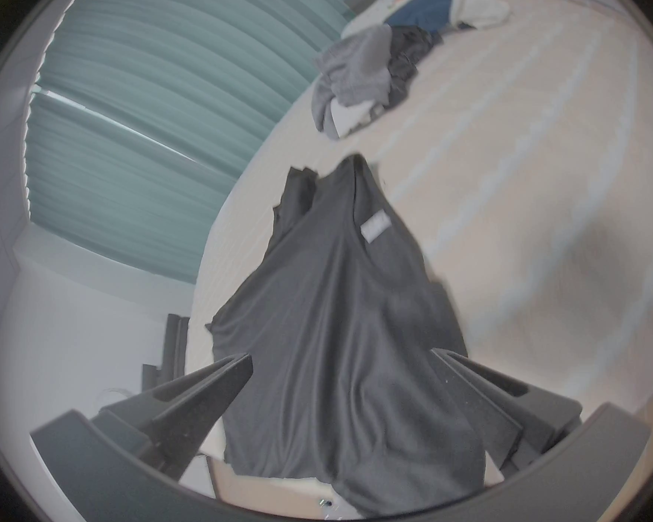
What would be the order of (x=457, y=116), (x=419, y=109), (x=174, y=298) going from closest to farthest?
(x=457, y=116)
(x=419, y=109)
(x=174, y=298)

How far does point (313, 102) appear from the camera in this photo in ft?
1.157

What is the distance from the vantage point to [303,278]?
266mm

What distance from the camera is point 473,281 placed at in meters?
0.120

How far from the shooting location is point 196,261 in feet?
6.747

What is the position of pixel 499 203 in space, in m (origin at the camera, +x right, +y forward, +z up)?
(0.138, 0.116, 0.046)

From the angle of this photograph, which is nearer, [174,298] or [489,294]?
[489,294]

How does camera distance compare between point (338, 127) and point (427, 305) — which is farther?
point (338, 127)

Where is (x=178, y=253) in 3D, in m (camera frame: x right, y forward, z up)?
(-1.696, 1.892, 0.077)

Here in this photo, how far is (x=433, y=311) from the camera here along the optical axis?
133 mm

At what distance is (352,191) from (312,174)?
13.0 centimetres

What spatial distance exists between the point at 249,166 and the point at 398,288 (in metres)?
1.242

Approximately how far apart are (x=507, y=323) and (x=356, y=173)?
22.3cm

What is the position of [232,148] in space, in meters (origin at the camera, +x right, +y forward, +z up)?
(-0.746, 1.297, 0.875)

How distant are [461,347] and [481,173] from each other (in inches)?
5.82

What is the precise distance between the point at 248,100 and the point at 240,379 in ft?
5.339

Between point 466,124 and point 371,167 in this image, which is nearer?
point 466,124

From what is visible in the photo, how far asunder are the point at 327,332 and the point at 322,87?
0.445 meters

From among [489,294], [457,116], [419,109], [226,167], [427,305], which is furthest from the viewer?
[226,167]

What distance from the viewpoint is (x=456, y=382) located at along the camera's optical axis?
61 millimetres

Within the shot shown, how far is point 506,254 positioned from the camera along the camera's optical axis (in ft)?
0.347

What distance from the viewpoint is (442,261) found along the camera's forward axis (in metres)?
0.143

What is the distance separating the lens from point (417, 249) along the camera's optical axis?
6.37 inches
